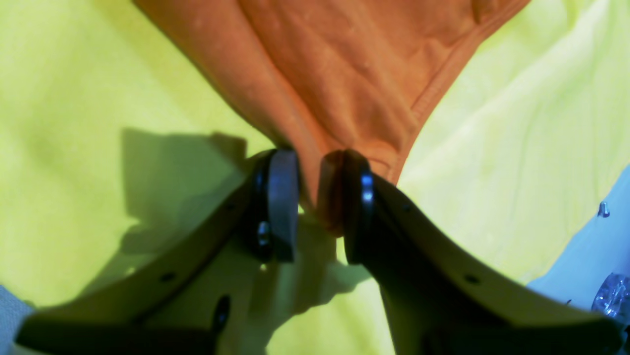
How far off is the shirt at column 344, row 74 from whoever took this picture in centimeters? The camera is separated from the shirt at column 344, row 74 by 11.4 centimetres.
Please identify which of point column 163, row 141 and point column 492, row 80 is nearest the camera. Point column 163, row 141 and point column 492, row 80 differ in depth, and the closer of them is point column 163, row 141.
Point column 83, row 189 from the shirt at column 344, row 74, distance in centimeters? A string stretched from point column 83, row 189 to the shirt at column 344, row 74 would measure 11.6 centimetres.
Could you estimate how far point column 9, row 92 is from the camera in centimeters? Relative to the camera, point column 9, row 92 sits at a depth of 9.1 centimetres.
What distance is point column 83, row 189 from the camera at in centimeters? The depth of point column 83, row 189 is 10.7 centimetres.
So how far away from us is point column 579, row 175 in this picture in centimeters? The photo places point column 579, row 175 at a depth of 24.9 centimetres.
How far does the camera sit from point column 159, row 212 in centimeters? Relative to the camera, point column 159, row 212 sits at a depth of 12.0 centimetres.
